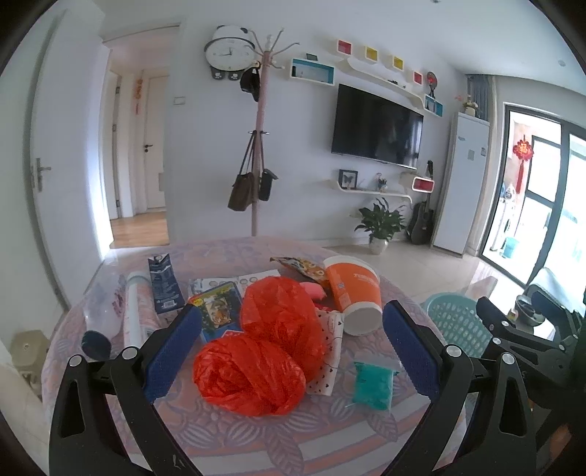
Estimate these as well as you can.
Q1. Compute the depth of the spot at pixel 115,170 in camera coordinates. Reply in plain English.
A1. The camera sees the spot at pixel 115,170 at a depth of 221.0 cm.

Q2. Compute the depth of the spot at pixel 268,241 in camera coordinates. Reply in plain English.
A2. The camera sees the spot at pixel 268,241 at a depth of 48.0 cm.

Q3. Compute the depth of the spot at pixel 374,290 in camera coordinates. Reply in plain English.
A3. The camera sees the spot at pixel 374,290 at a depth of 28.4 cm.

